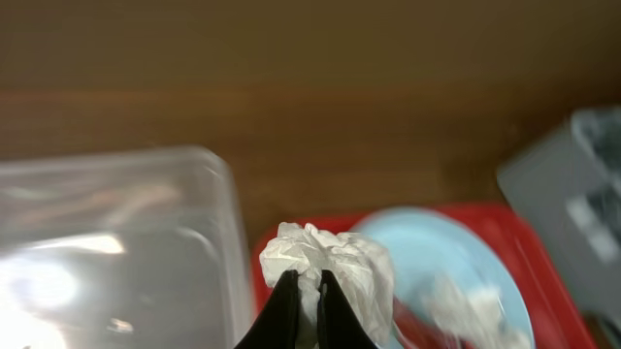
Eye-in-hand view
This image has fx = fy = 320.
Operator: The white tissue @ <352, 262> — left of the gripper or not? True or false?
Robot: False
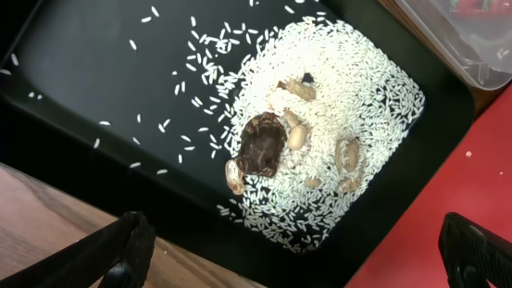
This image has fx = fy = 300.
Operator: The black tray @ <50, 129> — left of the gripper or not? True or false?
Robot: True
